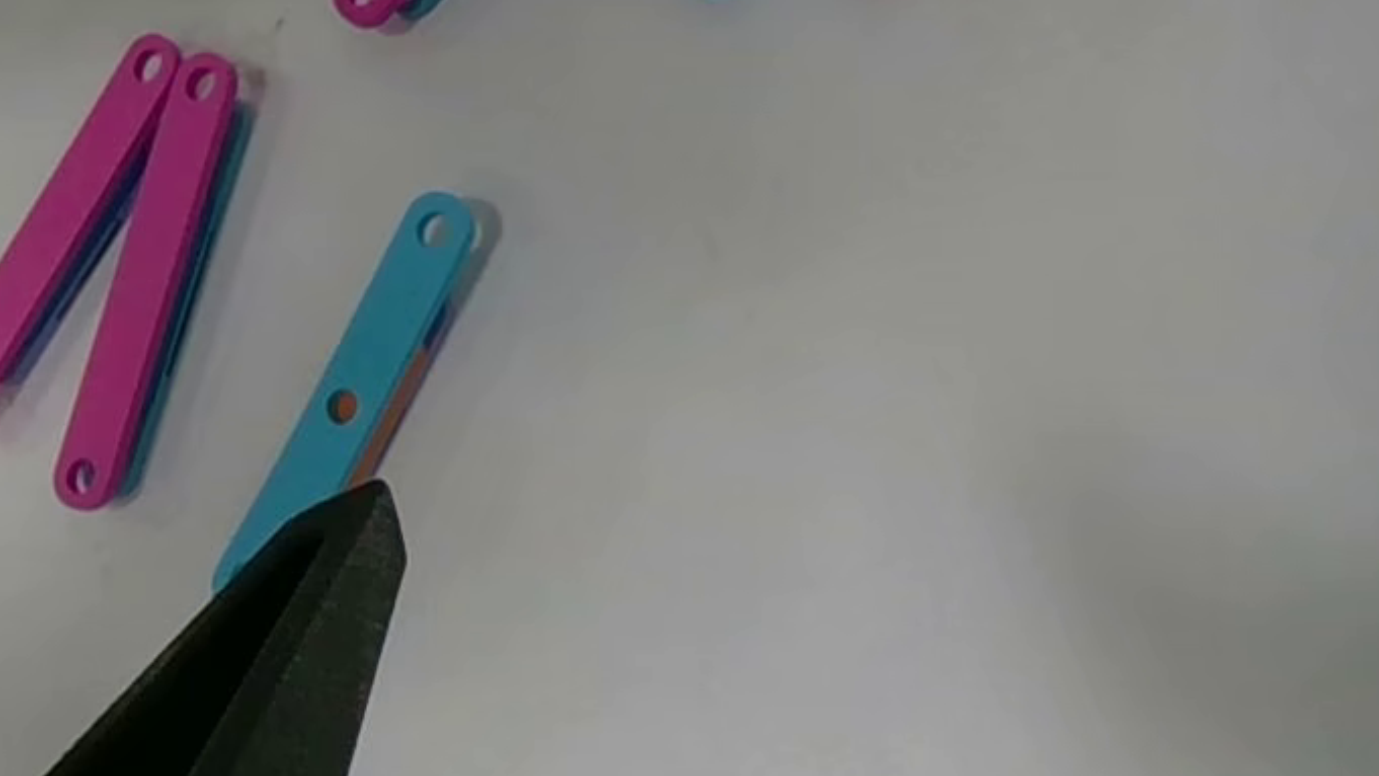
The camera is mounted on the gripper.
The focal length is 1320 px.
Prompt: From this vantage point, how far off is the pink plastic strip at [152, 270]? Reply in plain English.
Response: The camera is 0.353 m from the pink plastic strip at [152, 270].

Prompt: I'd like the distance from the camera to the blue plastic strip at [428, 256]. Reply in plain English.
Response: Estimated at 0.329 m.

